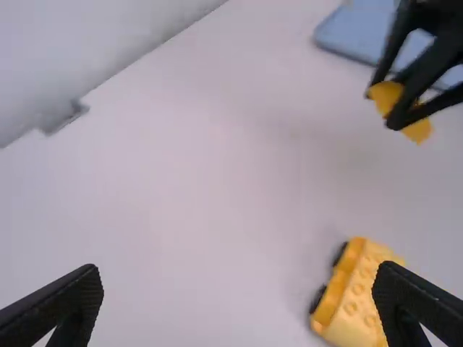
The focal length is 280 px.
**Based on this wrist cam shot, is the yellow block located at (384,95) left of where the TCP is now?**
no

